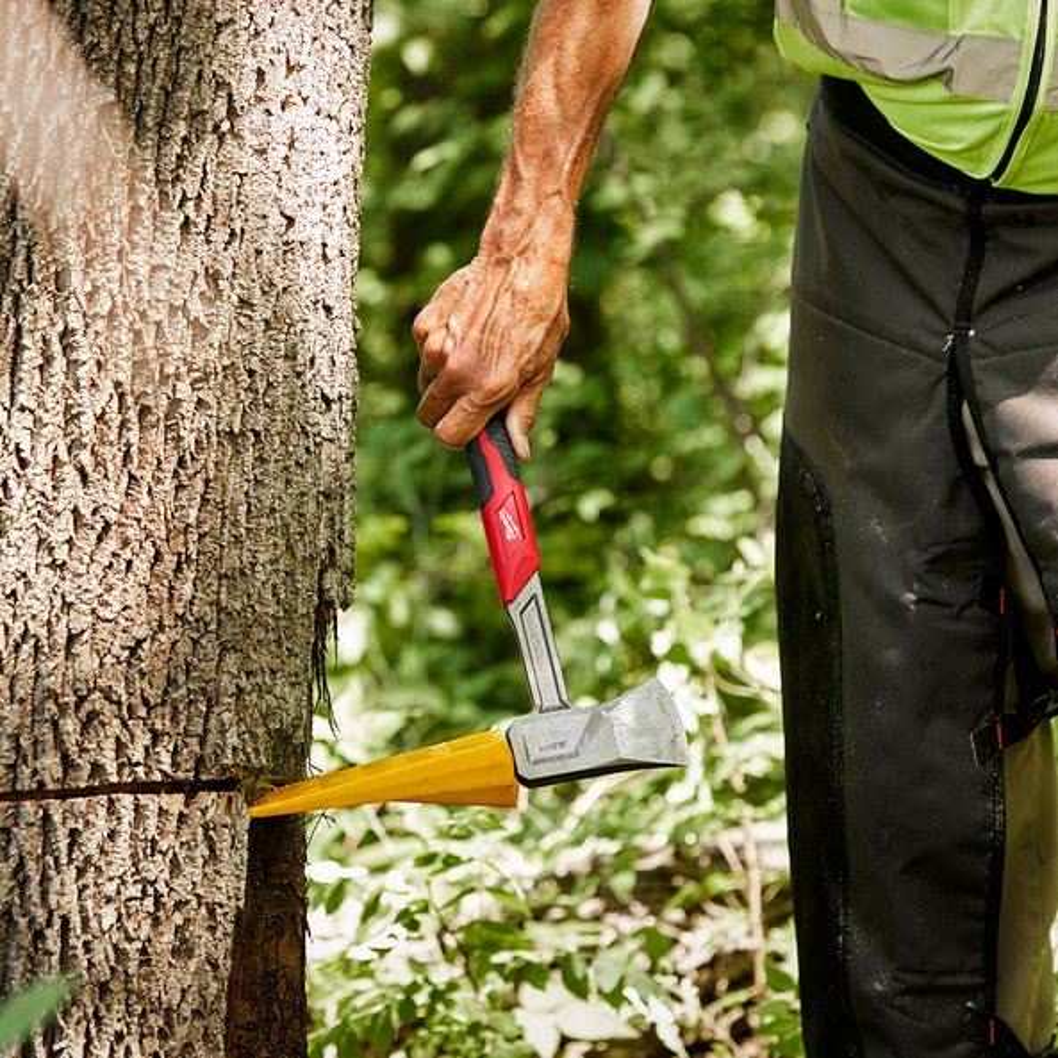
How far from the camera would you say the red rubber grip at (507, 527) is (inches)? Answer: 47.0
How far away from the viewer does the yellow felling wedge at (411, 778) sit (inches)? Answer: 43.8
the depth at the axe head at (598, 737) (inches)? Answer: 44.4
